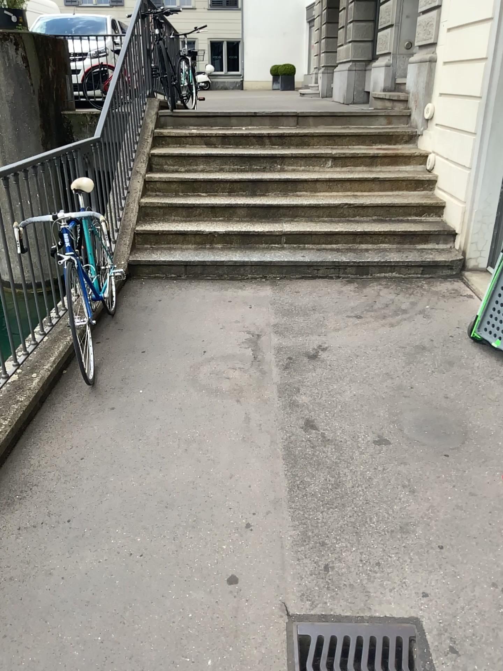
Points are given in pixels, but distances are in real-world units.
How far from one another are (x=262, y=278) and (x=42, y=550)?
10.0 feet

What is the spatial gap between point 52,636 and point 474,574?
138 centimetres

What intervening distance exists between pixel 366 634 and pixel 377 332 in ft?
7.15

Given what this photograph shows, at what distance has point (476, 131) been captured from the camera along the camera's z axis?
438cm

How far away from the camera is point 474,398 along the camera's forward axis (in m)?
2.91

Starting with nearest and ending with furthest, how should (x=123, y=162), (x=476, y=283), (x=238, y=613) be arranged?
(x=238, y=613) < (x=476, y=283) < (x=123, y=162)

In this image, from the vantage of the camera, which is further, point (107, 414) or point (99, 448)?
point (107, 414)

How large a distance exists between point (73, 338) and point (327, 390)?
1505 mm

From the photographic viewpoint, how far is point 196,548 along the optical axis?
2.01 m

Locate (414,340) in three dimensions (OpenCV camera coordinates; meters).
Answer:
(1.04, 0.08, 3.54)

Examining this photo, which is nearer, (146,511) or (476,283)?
(146,511)

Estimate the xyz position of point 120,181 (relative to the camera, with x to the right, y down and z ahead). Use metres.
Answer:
(-1.07, -1.21, 4.59)

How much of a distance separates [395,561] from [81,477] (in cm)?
130

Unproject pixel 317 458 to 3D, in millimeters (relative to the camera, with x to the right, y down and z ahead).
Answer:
(296, 581, 2480)

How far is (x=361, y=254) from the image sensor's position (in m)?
4.90

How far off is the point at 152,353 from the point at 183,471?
1.17 metres

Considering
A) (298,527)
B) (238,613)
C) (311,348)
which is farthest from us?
(311,348)

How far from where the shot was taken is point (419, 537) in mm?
2053

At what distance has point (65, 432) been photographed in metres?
2.64

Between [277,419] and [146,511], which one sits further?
[277,419]

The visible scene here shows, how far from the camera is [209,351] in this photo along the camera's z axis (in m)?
3.46

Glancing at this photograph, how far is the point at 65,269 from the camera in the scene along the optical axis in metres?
3.08

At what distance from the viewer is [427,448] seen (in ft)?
8.32
